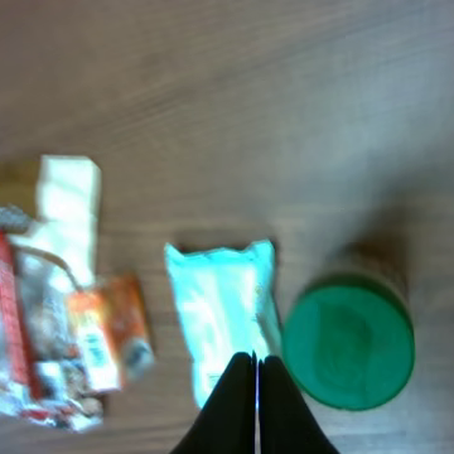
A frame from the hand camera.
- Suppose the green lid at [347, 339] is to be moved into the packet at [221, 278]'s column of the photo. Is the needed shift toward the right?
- no
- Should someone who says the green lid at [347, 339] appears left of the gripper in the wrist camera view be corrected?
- yes
